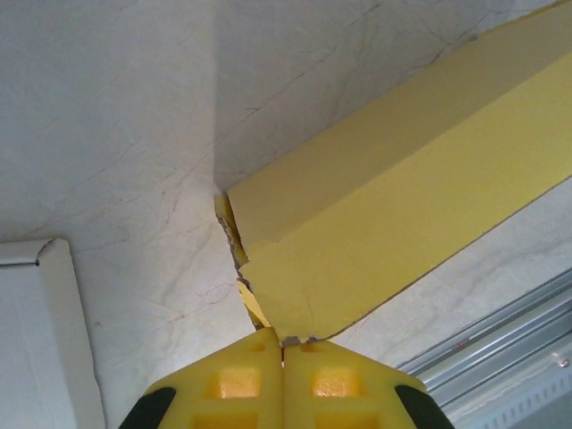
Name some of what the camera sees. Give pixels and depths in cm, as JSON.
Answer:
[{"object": "yellow paper box", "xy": [393, 197], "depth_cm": 9.9}, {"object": "white flat box", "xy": [31, 349], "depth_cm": 19.2}]

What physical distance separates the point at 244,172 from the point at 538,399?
1.379 ft

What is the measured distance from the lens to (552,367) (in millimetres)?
374

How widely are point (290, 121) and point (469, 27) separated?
137mm

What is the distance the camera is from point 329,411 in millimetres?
58

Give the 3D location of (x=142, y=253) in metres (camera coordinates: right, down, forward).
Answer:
(-0.088, 0.024, 0.223)

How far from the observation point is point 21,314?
0.605 ft

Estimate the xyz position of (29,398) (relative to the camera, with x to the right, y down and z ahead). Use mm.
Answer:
(-145, 105, 200)

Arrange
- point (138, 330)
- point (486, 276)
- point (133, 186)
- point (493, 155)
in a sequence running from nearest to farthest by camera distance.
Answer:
point (493, 155)
point (133, 186)
point (138, 330)
point (486, 276)

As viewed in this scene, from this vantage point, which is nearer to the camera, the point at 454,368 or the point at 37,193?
the point at 37,193

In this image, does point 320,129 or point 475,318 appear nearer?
point 320,129

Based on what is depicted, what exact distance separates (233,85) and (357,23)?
0.276ft

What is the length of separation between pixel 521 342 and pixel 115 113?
411 mm

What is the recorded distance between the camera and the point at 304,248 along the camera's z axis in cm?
9.5

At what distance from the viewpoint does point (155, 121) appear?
0.657 ft

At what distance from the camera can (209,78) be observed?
20.0cm

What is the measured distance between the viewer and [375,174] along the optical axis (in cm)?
10.3

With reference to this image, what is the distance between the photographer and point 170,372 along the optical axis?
10.07 inches
